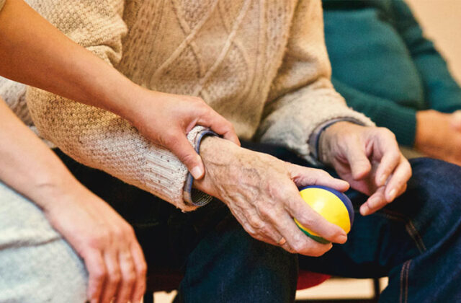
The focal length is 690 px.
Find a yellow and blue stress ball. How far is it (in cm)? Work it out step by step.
Location: (328, 208)
Opposite edges: (301, 188), (351, 226)
Size in pixels = √((351 − 301)² + (226 − 188)²) = 63 px
True size ≈ 6.3 cm
Distance = focal length × true size / size in pixels = 690 × 6.3 / 63 = 69.0 cm
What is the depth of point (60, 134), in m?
0.745
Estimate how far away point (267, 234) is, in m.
0.690
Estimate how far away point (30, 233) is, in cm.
58.2
